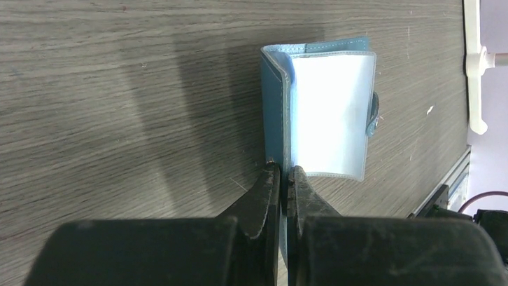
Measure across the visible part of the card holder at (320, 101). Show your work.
True size: about 10.0 cm
Opposite edges: (317, 43), (324, 175)
Size in the image = sqrt((324 - 317)^2 + (175 - 43)^2) = 132 px
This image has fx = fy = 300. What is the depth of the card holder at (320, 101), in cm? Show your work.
Depth = focal length * true size / size in the image = 300 * 10.0 / 132 = 22.7 cm
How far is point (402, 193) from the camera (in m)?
0.428
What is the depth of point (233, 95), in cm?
18.5
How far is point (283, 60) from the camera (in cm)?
14.9
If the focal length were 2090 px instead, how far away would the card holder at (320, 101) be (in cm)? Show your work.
Depth = focal length * true size / size in the image = 2090 * 10.0 / 132 = 158.3 cm
